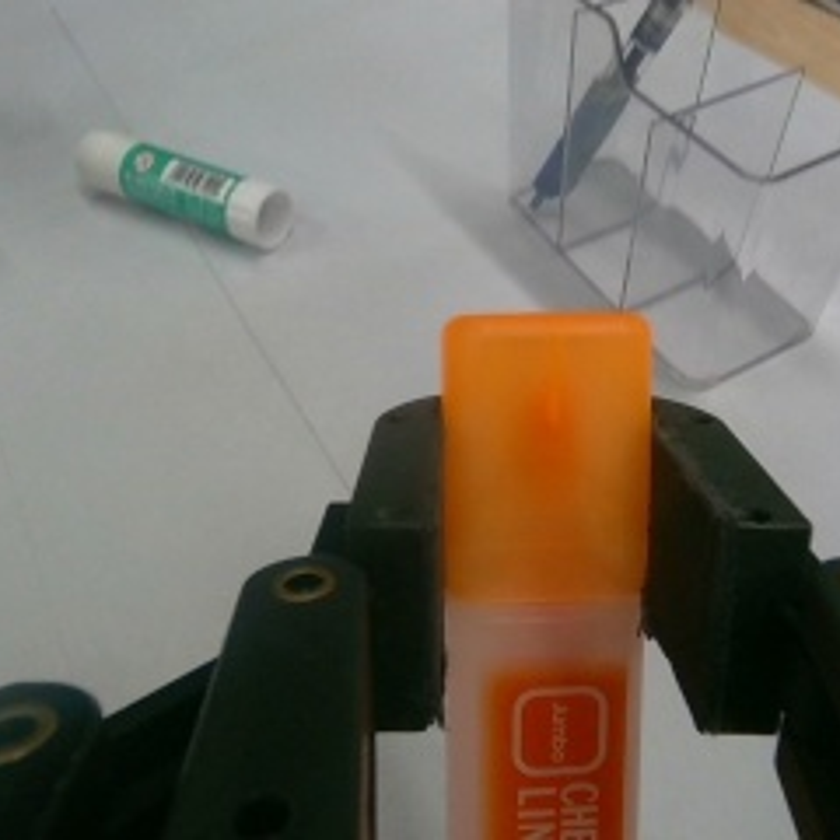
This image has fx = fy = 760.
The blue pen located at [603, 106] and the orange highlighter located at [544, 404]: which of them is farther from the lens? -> the blue pen
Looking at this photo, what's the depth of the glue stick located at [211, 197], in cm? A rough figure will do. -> 30 cm
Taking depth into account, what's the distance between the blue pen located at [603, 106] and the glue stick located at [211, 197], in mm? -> 156 mm
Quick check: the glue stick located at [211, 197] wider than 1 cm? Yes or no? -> yes
